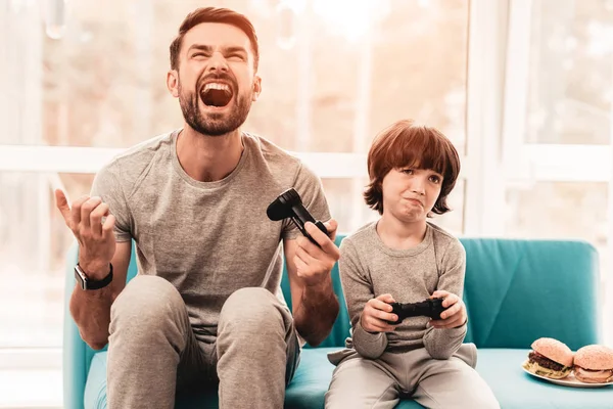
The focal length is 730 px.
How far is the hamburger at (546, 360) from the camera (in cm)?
193.6
